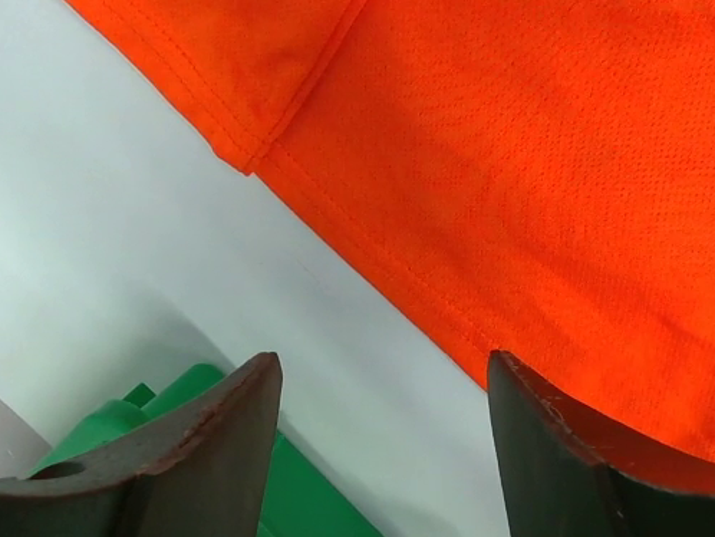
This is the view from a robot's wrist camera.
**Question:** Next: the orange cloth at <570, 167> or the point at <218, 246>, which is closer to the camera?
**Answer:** The orange cloth at <570, 167>, I think.

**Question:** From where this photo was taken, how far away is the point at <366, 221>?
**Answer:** 19.4 cm.

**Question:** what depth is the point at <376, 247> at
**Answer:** Close to 19.7 cm.

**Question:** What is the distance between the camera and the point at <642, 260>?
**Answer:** The point at <642, 260> sits about 16.5 cm away.

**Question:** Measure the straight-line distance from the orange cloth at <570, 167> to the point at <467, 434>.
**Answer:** It comes to 11.6 cm.

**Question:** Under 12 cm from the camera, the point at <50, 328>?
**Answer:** nope

